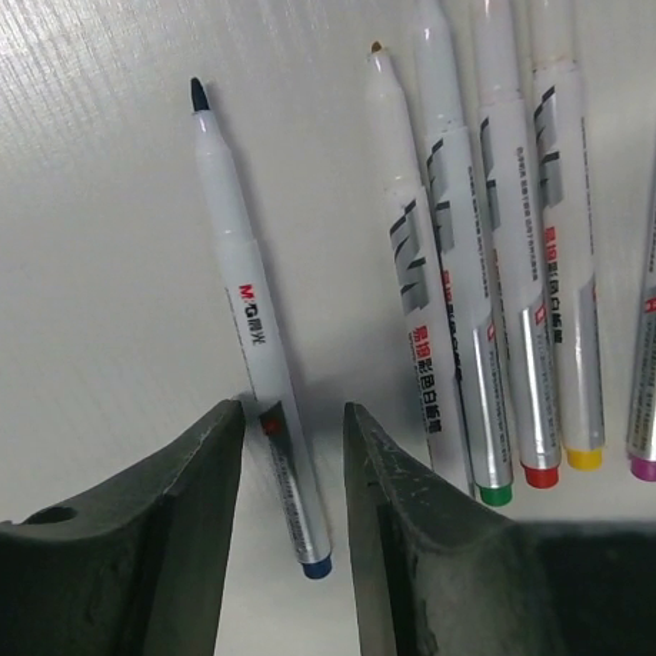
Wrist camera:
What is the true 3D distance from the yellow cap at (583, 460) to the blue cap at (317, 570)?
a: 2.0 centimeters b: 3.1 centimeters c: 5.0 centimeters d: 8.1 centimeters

d: 8.1 centimeters

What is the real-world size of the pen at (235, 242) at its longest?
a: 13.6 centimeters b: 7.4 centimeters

a: 13.6 centimeters

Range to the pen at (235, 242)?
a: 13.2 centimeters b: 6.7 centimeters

a: 13.2 centimeters

